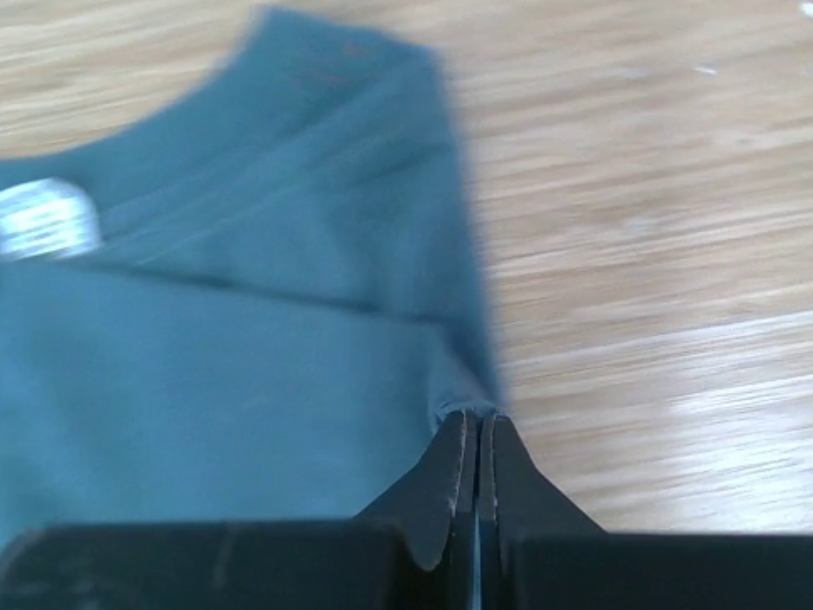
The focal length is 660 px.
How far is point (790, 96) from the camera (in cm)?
17.4
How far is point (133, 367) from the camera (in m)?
0.186
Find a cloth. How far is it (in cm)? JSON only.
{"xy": [271, 335], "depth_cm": 18.4}
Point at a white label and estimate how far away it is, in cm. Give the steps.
Location: (46, 217)
Edges: (20, 185), (31, 256)
Span in pixels = sqrt((31 - 20)**2 + (256 - 185)**2) = 72 px
Physical span ~ 2.1 cm
Depth = focal length * physical span / span in pixels = 660 * 2.1 / 72 = 19.2 cm
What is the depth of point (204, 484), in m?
0.186
